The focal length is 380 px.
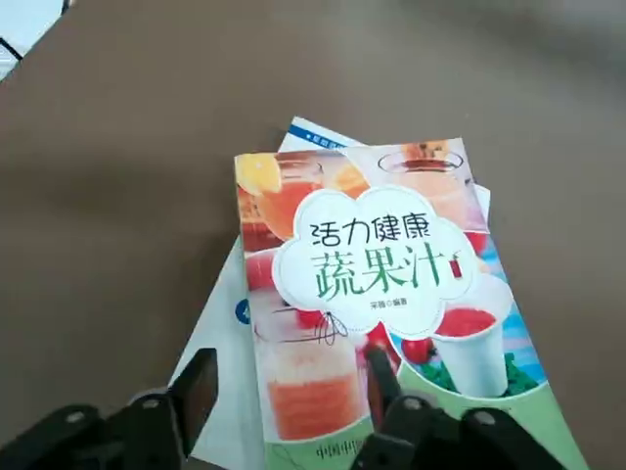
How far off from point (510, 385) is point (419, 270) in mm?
88

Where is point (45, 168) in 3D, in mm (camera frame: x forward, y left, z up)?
(298, 214, 57)

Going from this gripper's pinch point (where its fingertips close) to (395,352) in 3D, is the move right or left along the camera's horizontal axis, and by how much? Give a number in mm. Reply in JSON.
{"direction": "right", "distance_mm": 58}

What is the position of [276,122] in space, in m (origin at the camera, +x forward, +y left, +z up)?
(0.359, 0.036, 0.111)

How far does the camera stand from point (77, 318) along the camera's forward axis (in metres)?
0.256

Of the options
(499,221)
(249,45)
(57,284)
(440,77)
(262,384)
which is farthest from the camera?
(440,77)

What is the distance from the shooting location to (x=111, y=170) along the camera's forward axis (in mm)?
308

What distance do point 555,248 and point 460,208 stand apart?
137mm

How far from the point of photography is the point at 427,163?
0.981 feet

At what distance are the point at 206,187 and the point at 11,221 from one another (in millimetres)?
142

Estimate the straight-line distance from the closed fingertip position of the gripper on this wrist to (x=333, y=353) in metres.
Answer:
0.074

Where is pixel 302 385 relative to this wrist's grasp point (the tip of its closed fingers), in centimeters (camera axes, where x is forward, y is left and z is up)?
(5.9, -0.1, -3.2)

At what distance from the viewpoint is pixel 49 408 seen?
0.760ft

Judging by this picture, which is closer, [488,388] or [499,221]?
[488,388]

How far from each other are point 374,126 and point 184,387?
0.322 metres

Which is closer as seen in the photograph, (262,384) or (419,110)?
(262,384)

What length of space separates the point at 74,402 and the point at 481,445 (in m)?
0.244

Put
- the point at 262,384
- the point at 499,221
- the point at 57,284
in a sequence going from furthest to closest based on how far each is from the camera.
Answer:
the point at 499,221
the point at 57,284
the point at 262,384

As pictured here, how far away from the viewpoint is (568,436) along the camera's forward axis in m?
0.221

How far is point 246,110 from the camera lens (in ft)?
1.181

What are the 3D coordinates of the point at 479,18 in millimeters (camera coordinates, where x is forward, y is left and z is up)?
(496, -218, 293)

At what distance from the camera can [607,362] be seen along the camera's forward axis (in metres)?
0.309

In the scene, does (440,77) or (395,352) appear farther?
(440,77)

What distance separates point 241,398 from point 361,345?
7.6 centimetres

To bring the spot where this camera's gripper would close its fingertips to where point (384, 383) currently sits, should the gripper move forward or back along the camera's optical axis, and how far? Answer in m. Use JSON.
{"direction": "back", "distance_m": 0.038}

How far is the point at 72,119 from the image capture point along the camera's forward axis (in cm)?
32.2

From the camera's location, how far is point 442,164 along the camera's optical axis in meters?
0.301
